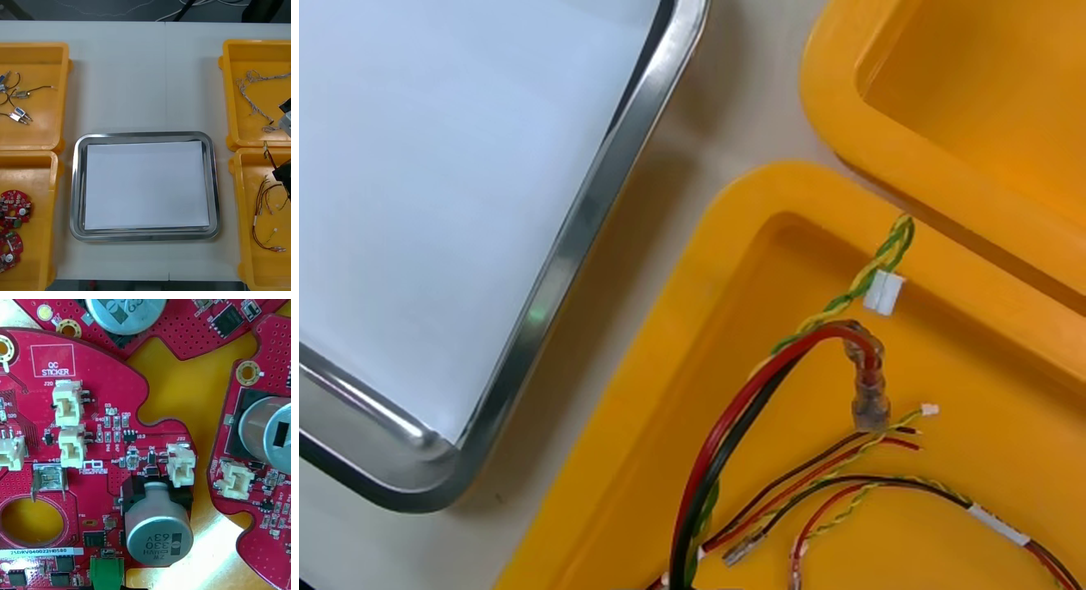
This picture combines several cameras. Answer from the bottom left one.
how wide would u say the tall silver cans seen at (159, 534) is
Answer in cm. 1.5 centimeters
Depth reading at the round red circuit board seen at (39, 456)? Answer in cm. 8.7 centimeters
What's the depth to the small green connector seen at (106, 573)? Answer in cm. 9.5 centimeters
